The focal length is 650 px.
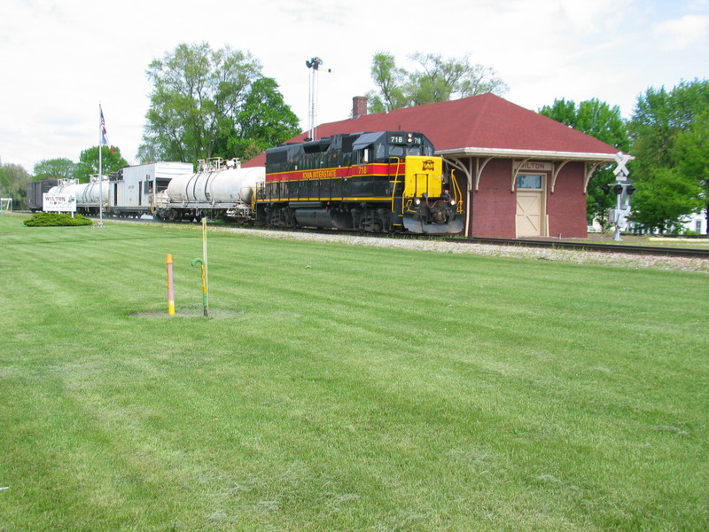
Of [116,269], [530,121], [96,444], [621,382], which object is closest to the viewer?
[96,444]

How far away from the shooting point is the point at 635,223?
55.3 meters

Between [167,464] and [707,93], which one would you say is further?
[707,93]

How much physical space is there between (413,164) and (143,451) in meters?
21.6

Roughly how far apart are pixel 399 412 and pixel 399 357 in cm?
174

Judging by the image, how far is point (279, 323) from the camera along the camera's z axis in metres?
8.89

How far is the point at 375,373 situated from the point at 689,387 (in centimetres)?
289

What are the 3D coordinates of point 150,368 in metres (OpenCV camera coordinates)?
(-2.11, 1.06, 6.68)

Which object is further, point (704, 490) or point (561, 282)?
point (561, 282)

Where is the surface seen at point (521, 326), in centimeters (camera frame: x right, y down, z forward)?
(221, 80, 855)

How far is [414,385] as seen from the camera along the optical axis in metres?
6.00

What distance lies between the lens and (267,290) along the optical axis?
12.0 m

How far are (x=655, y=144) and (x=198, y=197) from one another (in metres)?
47.4

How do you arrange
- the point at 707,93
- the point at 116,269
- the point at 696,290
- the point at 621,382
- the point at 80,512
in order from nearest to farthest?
the point at 80,512
the point at 621,382
the point at 696,290
the point at 116,269
the point at 707,93

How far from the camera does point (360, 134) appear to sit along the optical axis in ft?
88.7

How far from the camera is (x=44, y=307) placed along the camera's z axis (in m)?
10.3

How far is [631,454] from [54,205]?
148 ft

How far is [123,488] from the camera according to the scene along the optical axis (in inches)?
157

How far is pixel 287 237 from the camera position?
27.6 meters

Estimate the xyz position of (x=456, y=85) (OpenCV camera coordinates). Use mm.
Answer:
(11561, -20369, 73000)

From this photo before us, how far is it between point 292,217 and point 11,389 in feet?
88.8

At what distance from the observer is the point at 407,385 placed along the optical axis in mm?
6000

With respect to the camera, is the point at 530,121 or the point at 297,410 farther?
the point at 530,121
